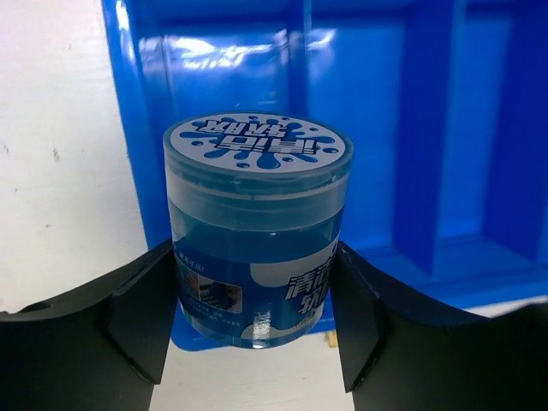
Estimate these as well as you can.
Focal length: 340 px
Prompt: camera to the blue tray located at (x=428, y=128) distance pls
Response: 22.1 centimetres.

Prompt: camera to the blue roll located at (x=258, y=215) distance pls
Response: 9.4 centimetres.

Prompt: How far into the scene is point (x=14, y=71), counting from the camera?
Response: 20.9 centimetres.

